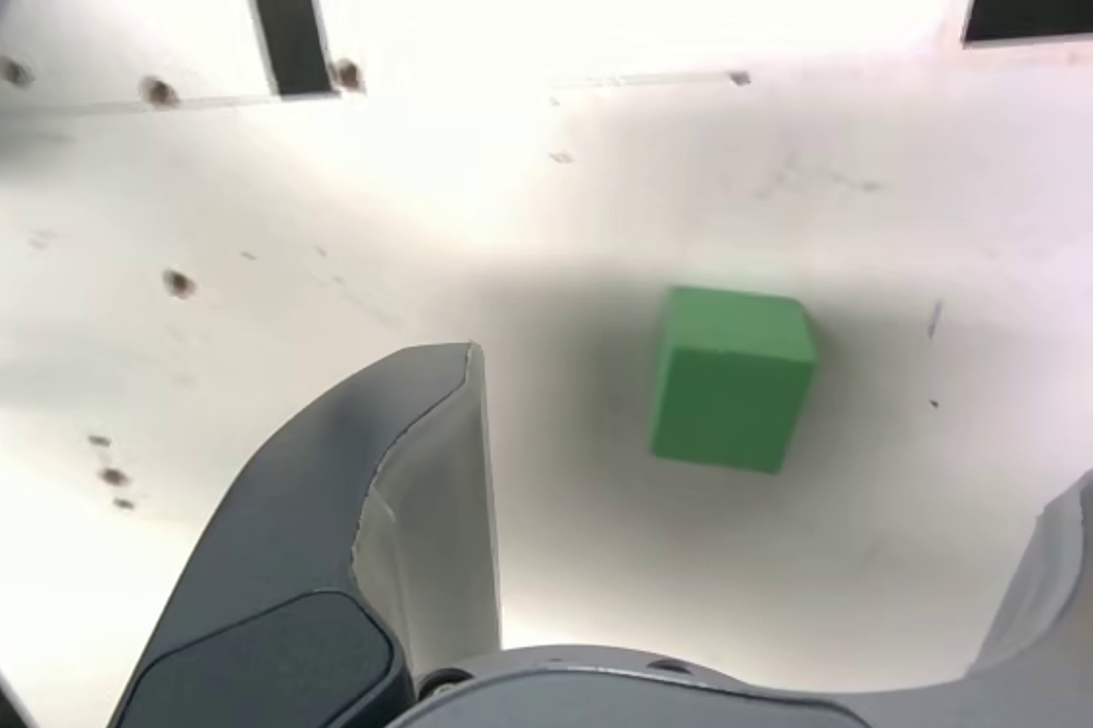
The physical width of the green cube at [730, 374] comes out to 4.1 centimetres.
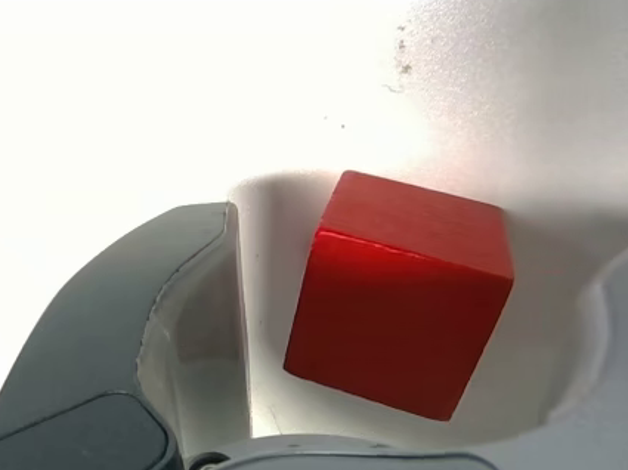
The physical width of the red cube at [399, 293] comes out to 4.0 centimetres.
